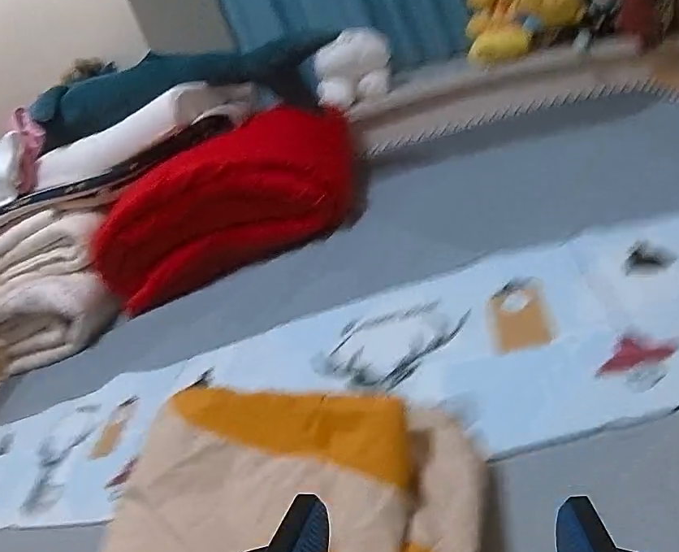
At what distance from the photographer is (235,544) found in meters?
0.319

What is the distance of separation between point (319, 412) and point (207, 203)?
2.165 ft

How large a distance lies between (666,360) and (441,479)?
0.769 feet

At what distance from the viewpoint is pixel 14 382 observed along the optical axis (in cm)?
121.9

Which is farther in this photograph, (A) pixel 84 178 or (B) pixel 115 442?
(A) pixel 84 178

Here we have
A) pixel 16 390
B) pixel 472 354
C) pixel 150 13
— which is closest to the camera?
pixel 472 354

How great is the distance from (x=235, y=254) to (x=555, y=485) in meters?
0.795

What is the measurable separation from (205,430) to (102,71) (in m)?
1.358

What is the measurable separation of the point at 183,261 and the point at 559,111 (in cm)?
94.0

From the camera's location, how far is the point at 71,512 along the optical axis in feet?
1.893

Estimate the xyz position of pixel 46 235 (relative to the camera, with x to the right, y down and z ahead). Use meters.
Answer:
(-0.720, -0.130, 1.080)

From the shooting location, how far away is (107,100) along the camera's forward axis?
1.103 meters

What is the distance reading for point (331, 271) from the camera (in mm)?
818

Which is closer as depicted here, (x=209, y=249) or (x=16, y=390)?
(x=209, y=249)

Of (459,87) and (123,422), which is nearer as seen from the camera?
(123,422)

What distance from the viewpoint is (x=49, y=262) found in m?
1.101

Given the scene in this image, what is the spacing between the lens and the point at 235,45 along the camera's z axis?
74.88 inches

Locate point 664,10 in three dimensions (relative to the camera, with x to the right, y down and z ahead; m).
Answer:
(0.773, -0.747, 0.975)

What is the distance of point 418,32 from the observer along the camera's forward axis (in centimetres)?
181.3

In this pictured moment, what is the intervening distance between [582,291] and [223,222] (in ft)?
2.242

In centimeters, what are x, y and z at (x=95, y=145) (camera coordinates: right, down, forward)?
(-57.9, -32.2, 105.9)

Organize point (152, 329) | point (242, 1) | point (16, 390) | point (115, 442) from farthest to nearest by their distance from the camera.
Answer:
point (242, 1)
point (16, 390)
point (152, 329)
point (115, 442)

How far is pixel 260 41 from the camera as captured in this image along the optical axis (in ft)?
6.191
